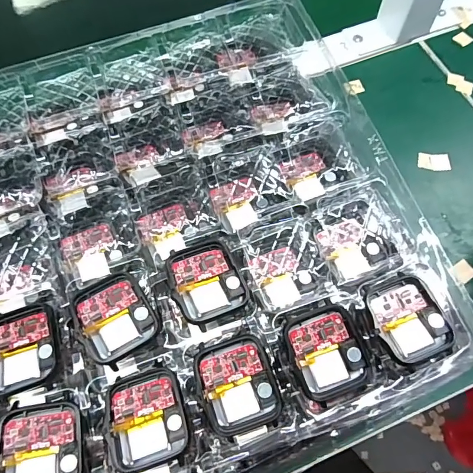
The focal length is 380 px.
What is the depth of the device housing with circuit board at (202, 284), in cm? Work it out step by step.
Endpoints: (189, 248), (219, 320)
True size ≈ 4.3 cm
Apparent size = √((219 - 189)² + (320 - 248)²) = 78 px
Distance from the camera = focal length × true size / apparent size = 380 × 4.3 / 78 = 20.9 cm
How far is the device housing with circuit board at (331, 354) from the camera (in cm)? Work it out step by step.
Endpoints: (308, 312), (339, 397)
True size ≈ 4.7 cm
Apparent size = √((339 - 308)² + (397 - 312)²) = 90 px
Distance from the camera = focal length × true size / apparent size = 380 × 4.7 / 90 = 19.8 cm
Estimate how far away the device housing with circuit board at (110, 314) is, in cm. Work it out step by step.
Endpoints: (78, 340), (147, 298)
True size ≈ 4.3 cm
Apparent size = √((147 - 78)² + (340 - 298)²) = 81 px
Distance from the camera = focal length × true size / apparent size = 380 × 4.3 / 81 = 20.2 cm
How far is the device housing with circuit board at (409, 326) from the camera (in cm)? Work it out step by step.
Endpoints: (384, 282), (430, 358)
True size ≈ 4.8 cm
Apparent size = √((430 - 384)² + (358 - 282)²) = 89 px
Distance from the camera = focal length × true size / apparent size = 380 × 4.8 / 89 = 20.5 cm
